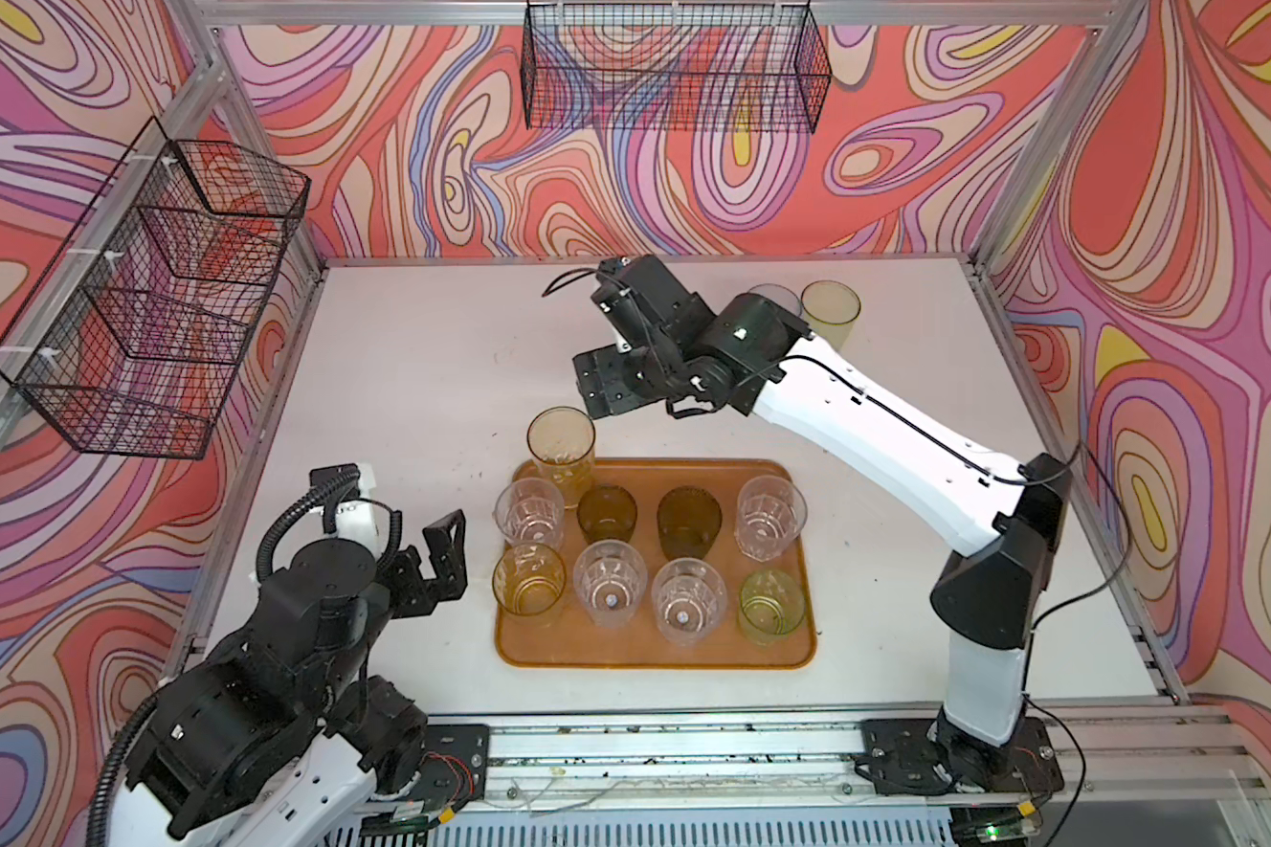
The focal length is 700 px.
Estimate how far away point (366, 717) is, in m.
0.655
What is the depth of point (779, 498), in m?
0.890
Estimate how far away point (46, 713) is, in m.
0.680
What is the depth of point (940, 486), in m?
0.470
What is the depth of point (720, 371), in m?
0.514
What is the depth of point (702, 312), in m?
0.579
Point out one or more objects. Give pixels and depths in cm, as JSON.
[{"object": "clear faceted glass", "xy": [532, 511], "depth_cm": 91.2}, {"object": "brown short glass front", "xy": [604, 511], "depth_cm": 85.8}, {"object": "yellow short plastic glass", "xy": [528, 579], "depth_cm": 87.0}, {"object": "clear faceted glass front", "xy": [610, 576], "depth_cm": 87.0}, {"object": "yellow tall glass", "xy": [559, 437], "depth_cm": 84.1}, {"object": "brown tall glass", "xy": [688, 518], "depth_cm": 85.6}]
